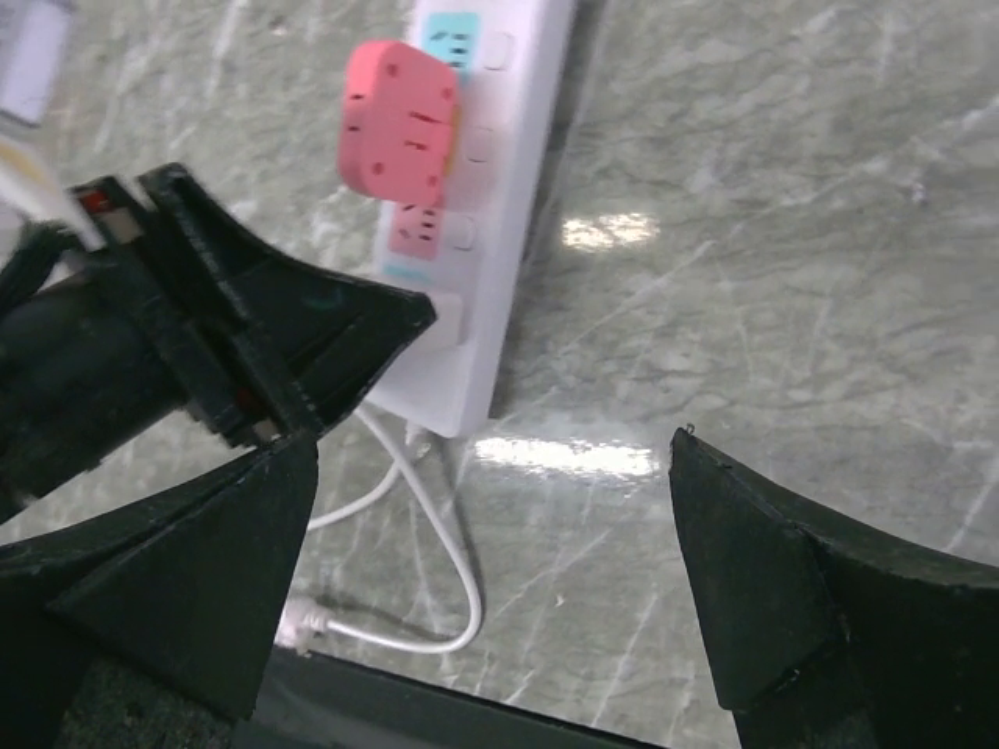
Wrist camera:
<question>How far in front of the end effector tip, along its axis, is the pink adapter block in mm? Number only.</question>
<answer>167</answer>
<question>How much further along its pointing direction must the tool tip go to reach the level of the white power strip near column 456, row 253 in mm? Number only.</question>
<answer>163</answer>
<question>which way to nudge the arm for the pink adapter block, left or right</question>
<answer>left</answer>
<question>is the white power strip near column 456, row 253 more right than the gripper fingers</question>
<answer>no</answer>
